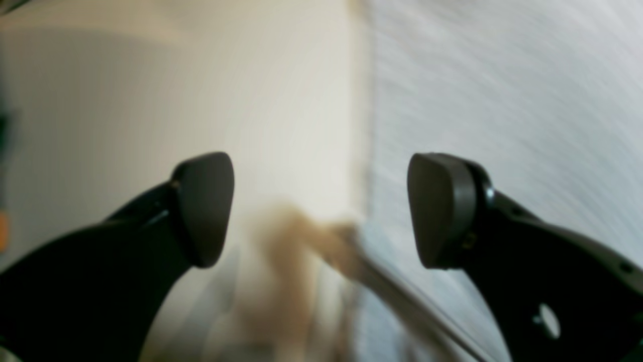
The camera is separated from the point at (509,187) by 17.6 centimeters.
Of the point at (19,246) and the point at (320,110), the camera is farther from the point at (19,246).
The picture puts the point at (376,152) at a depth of 20.9 centimeters.
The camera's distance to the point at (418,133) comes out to 20.4 centimeters.
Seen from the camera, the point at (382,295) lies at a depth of 17.8 centimeters.
